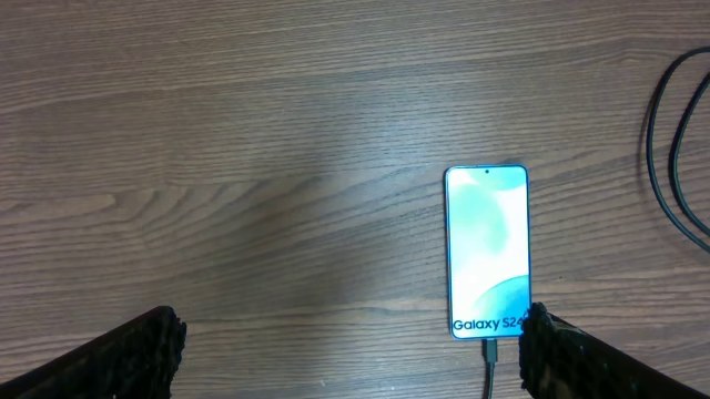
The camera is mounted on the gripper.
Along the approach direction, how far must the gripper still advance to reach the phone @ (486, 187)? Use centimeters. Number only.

22.6

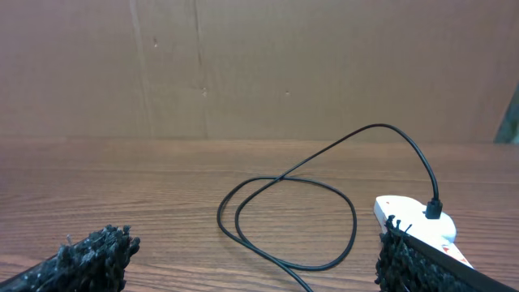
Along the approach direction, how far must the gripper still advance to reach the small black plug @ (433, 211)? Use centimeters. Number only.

16.0

